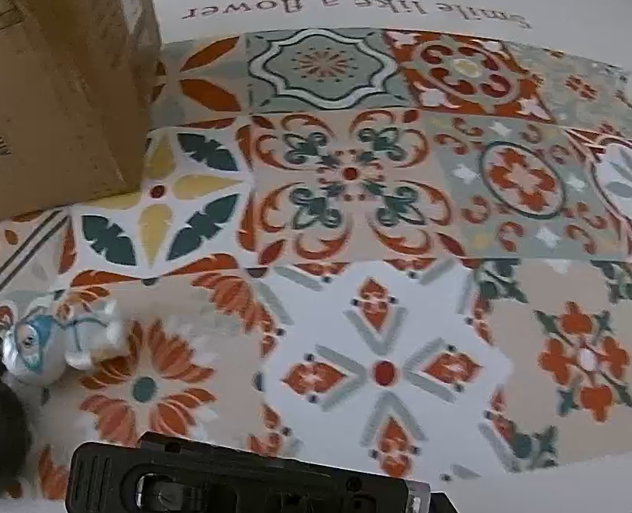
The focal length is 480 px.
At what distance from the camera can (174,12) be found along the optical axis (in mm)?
333

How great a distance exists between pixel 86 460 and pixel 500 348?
0.155 m

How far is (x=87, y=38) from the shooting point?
15.4 cm

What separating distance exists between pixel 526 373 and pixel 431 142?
0.421 ft

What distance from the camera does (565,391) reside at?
170 millimetres

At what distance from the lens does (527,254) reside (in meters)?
0.206

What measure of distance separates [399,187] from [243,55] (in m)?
0.143

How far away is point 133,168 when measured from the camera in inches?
8.43

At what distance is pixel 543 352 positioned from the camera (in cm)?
17.9

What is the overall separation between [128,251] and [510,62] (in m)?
0.278

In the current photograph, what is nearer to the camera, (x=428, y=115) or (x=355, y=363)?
(x=355, y=363)

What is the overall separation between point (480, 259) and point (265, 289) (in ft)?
0.308

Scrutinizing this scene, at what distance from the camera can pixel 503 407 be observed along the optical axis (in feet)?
0.543

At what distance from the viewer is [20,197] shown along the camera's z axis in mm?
203

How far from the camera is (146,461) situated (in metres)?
0.082

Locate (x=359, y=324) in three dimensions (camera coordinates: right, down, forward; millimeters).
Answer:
(17, 26, 183)

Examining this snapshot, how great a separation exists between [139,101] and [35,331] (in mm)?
131

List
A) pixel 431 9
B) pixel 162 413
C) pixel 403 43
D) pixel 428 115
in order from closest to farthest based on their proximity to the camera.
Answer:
1. pixel 162 413
2. pixel 428 115
3. pixel 403 43
4. pixel 431 9

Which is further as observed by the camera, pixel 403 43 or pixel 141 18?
pixel 403 43

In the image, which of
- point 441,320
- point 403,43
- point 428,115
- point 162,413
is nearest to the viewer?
point 162,413

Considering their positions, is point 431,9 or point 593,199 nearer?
point 593,199

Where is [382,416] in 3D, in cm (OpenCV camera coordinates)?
(2.5, 5.6, 16.3)

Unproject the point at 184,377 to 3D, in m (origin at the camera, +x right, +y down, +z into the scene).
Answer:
(-0.049, 0.044, 0.169)
